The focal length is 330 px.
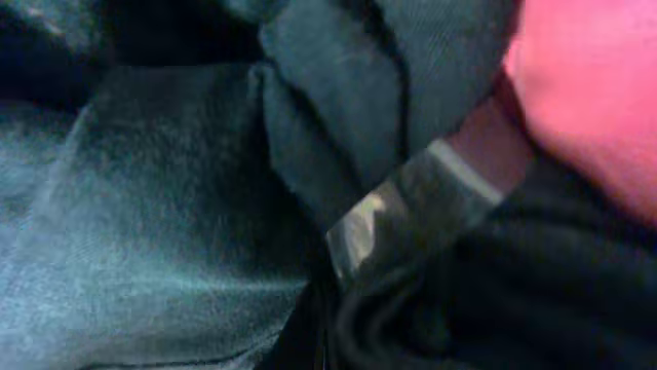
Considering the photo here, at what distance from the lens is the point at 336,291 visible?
8.4 centimetres

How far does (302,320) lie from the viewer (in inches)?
2.70

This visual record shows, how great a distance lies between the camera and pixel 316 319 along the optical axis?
0.228 feet
